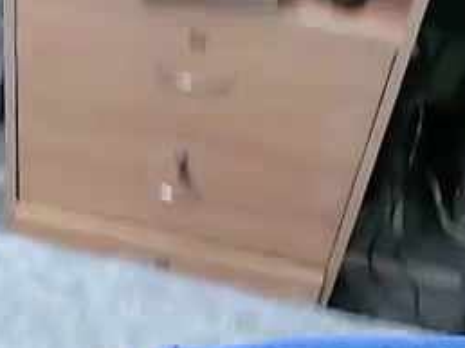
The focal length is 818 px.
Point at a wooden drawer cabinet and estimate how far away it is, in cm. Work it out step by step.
Pixel: (206, 96)
Edges: (10, 64), (404, 64)
Size in pixels = 404 − 10 = 394 px
Real size ≈ 49.9 cm
Distance from the camera = focal length × real size / size in pixels = 818 × 49.9 / 394 = 103.6 cm
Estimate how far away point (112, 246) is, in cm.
121.8
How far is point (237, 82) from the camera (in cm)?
102.0
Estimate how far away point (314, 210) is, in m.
1.104
